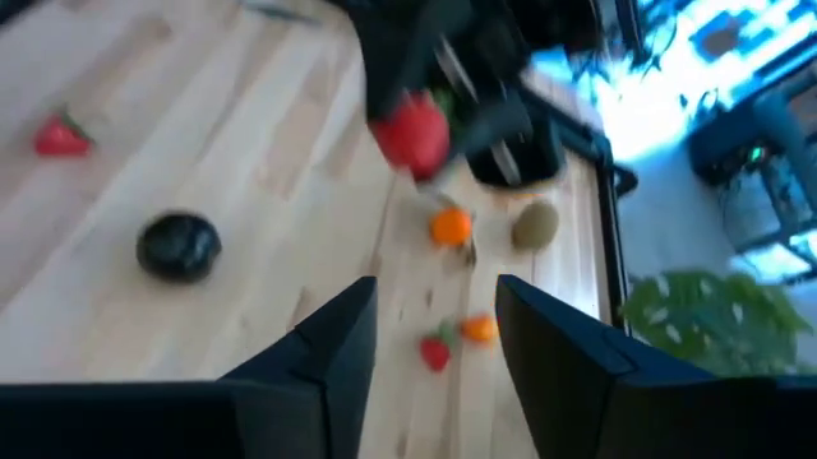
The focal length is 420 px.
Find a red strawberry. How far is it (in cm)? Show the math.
Location: (435, 352)
Opposite edges: (421, 340), (445, 364)
Apparent size = sqrt((445 - 421)^2 + (364 - 340)^2) = 34 px
True size ≈ 3.3 cm
Depth = focal length * true size / apparent size = 420 * 3.3 / 34 = 40.8 cm
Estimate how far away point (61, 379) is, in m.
0.271
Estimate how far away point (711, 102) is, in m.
3.255
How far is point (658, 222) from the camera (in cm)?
244.8
